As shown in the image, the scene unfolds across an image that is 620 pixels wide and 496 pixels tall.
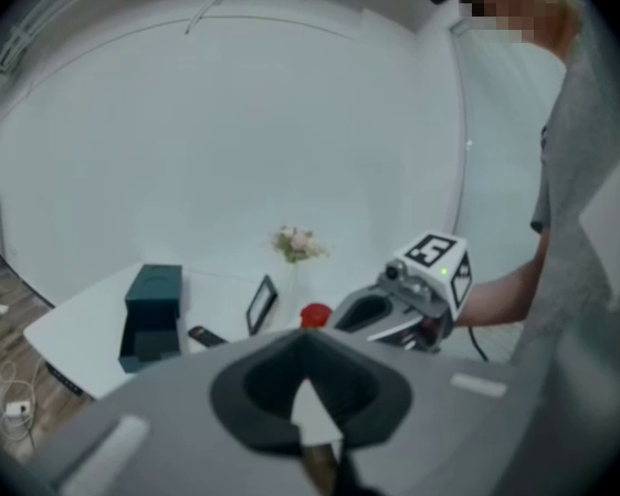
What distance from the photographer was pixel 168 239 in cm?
59.8

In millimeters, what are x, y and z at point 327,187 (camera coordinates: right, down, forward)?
(66, -224, 590)

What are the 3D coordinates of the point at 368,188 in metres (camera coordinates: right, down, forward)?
(0.222, -0.225, 0.592)

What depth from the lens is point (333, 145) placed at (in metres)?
0.55

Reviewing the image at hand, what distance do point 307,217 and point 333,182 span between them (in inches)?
6.24

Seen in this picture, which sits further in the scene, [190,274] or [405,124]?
[190,274]

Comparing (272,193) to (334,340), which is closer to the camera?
(334,340)

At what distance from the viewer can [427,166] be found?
1.842 feet

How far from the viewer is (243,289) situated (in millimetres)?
632

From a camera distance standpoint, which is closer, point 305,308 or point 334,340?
point 334,340

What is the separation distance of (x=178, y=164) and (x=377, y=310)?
82.3cm

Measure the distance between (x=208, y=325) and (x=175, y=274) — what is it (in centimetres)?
22.8

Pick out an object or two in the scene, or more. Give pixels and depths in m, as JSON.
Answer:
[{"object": "green light", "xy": [447, 274], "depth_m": 0.134}]

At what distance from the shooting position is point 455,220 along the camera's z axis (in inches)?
20.15

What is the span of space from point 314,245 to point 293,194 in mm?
291

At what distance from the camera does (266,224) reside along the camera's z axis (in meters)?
0.63

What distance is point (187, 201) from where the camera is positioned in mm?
573

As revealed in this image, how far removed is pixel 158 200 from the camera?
0.55 m
